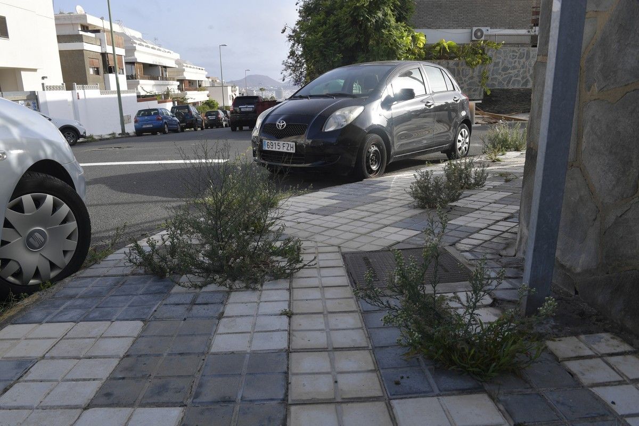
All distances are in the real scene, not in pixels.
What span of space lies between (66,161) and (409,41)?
19272 mm

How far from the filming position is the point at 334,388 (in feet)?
7.69

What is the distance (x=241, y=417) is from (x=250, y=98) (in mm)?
24311

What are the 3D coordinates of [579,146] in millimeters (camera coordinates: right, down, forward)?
(1591, -409, 3066)

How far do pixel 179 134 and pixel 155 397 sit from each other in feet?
73.4

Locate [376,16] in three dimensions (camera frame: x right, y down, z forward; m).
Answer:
(2.29, -7.86, 20.03)

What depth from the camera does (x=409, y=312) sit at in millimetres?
2523

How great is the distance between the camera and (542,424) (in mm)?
2043

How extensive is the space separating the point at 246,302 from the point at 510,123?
53.9 feet

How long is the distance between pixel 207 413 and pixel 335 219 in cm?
335

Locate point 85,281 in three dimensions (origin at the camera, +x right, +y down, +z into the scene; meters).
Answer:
(-1.75, 0.51, 3.76)

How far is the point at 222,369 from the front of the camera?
8.27ft

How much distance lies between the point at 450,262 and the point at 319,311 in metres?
1.30

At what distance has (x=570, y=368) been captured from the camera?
243 centimetres

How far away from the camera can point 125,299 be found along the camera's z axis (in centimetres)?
342

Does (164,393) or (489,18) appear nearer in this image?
(164,393)

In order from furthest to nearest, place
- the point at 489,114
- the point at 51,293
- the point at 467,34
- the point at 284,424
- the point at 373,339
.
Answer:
the point at 467,34 → the point at 489,114 → the point at 51,293 → the point at 373,339 → the point at 284,424

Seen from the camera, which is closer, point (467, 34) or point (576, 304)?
point (576, 304)

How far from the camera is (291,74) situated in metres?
26.7

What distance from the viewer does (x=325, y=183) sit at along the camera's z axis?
308 inches

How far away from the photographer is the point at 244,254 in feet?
12.3

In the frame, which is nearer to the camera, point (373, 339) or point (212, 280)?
point (373, 339)

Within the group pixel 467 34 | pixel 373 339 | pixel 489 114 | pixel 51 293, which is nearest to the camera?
pixel 373 339
